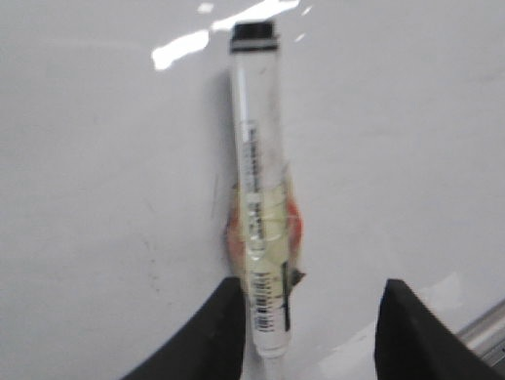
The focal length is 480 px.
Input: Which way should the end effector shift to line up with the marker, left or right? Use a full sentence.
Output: The side of the gripper that the marker is on is the left.
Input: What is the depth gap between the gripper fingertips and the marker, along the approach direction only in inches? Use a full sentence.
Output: The remaining forward travel before the fingers are even with the marker is 2.0 inches.
